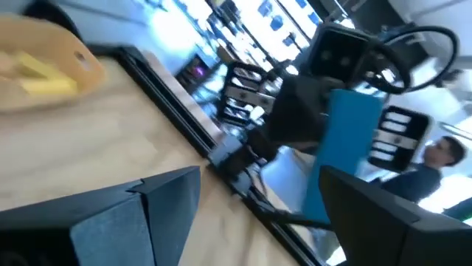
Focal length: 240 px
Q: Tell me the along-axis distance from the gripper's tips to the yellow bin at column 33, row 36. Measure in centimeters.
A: Approx. 25.6 cm
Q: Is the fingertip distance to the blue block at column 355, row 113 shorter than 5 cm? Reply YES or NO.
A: NO
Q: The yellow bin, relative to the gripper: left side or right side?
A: Left
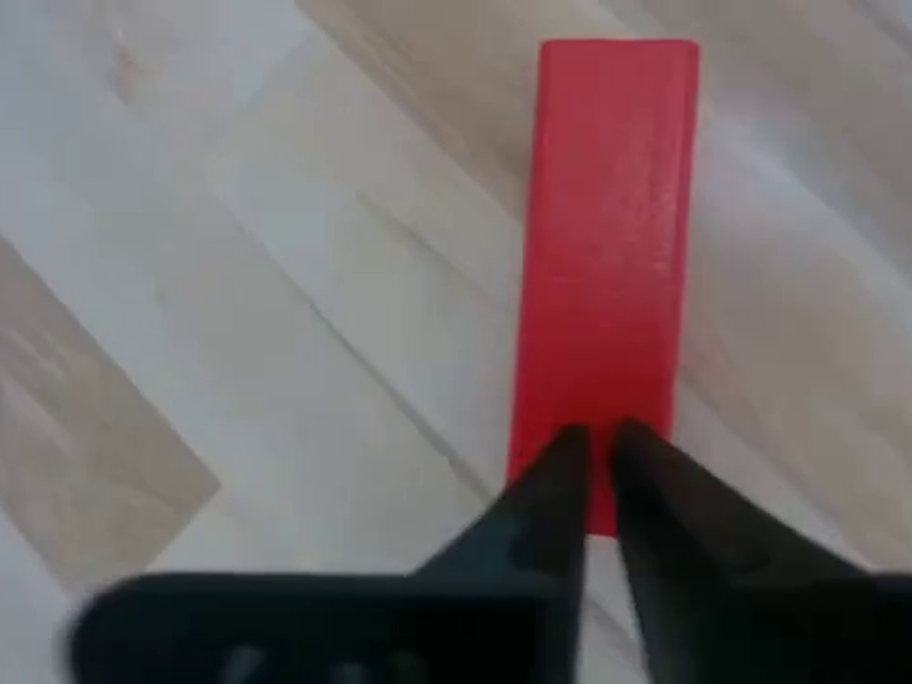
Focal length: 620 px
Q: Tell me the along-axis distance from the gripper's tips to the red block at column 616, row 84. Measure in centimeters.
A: Approx. 1.0 cm
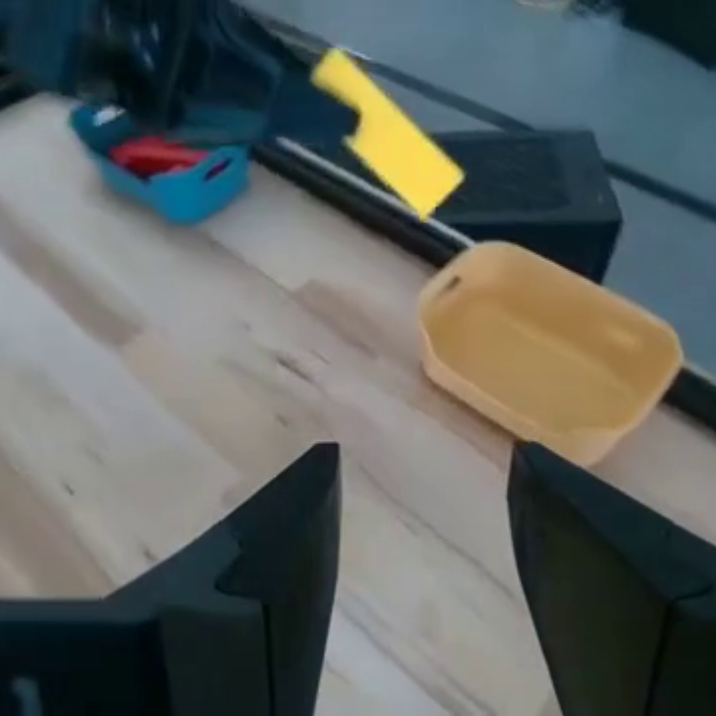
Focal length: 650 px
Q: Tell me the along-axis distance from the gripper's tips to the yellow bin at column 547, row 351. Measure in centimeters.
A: Approx. 33.7 cm
